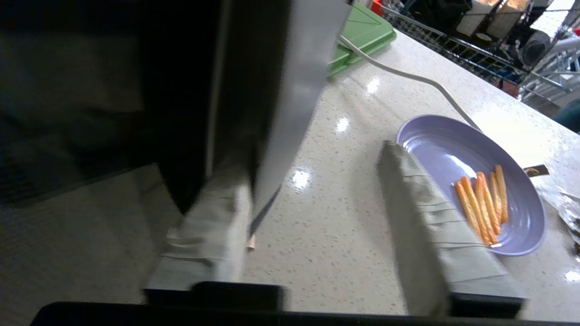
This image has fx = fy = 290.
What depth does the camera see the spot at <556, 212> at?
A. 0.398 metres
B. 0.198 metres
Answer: A
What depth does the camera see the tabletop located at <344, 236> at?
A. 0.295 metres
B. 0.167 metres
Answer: A
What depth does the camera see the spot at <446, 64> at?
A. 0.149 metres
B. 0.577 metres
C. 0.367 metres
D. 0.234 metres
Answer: B
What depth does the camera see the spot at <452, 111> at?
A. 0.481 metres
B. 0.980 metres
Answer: A
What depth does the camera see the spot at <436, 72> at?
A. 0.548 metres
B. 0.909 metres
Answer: A
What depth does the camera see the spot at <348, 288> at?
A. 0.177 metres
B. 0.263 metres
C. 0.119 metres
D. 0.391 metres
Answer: B
